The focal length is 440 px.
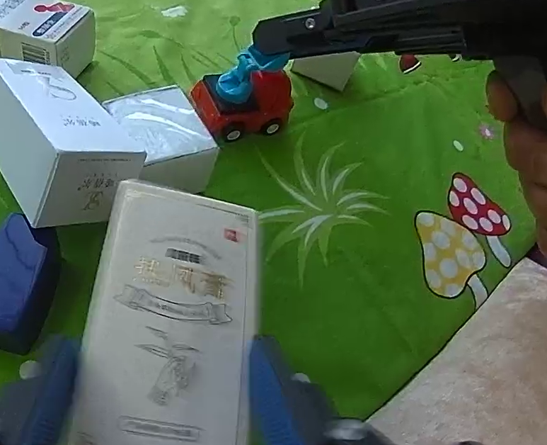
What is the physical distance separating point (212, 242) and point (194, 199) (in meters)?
0.018

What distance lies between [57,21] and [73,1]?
0.323 ft

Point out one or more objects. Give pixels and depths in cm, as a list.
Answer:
- flat silver-white box (168, 143): 18.1 cm
- dark blue block (16, 281): 13.5 cm
- red toy truck (242, 100): 22.5 cm
- blue-printed white box (30, 30): 18.7 cm

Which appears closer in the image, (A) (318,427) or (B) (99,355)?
(A) (318,427)

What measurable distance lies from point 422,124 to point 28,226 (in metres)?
0.275

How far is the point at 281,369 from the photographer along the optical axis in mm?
107

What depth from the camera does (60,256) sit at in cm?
17.3

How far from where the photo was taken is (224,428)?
11.4cm

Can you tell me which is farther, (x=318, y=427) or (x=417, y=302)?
(x=417, y=302)

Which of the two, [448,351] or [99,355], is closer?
[99,355]

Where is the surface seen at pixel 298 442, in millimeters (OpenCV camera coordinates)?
(7, 43, 79)

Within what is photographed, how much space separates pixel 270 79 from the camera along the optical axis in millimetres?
228

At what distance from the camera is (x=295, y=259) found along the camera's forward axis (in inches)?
8.42

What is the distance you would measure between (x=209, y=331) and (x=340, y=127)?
7.35 inches

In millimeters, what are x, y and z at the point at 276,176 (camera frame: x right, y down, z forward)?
(2, -25, 237)

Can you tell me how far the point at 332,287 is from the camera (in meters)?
0.213

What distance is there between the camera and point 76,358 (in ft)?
0.348

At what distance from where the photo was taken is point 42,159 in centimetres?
13.4
